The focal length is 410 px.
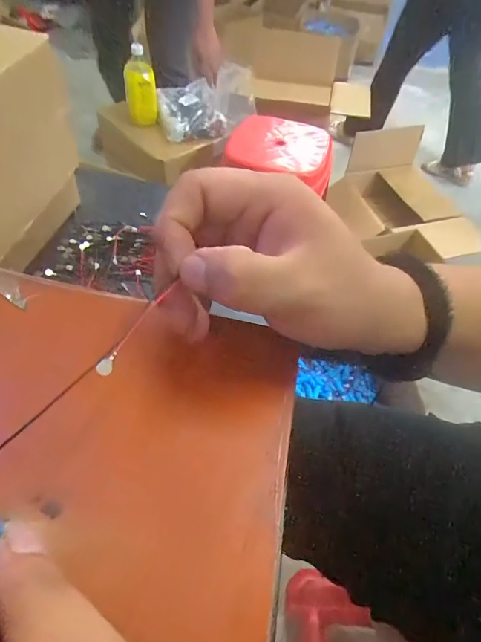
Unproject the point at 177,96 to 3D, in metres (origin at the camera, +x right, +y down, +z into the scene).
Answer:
(-0.186, -0.656, 1.213)

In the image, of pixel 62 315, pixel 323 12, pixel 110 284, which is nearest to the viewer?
pixel 62 315

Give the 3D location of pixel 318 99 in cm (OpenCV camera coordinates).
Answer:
(26.8, -76.3, 143.1)

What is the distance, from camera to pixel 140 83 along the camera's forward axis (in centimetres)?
111.0

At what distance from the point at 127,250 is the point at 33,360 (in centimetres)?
22.1

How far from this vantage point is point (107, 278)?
15.22 inches

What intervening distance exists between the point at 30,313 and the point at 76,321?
0.025 m

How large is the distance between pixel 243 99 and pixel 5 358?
1134 millimetres

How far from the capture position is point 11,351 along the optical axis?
0.205 metres

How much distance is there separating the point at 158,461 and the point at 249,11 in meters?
2.143

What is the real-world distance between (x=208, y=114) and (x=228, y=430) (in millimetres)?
1171

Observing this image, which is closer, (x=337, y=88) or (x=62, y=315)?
(x=62, y=315)

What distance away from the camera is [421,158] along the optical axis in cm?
171.6

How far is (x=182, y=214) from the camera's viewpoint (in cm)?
16.9

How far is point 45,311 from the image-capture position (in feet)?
0.718

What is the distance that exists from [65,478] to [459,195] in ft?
6.071

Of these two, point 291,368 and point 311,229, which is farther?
point 291,368

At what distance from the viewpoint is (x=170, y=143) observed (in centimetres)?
114.9

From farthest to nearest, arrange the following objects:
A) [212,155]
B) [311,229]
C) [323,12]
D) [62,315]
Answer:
1. [323,12]
2. [212,155]
3. [62,315]
4. [311,229]

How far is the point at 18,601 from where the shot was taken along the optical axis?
11.0 centimetres

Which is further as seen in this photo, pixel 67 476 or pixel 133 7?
pixel 133 7

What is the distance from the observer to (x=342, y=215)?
1.446 m

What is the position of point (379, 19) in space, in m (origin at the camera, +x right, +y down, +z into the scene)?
(0.693, -1.498, 2.059)
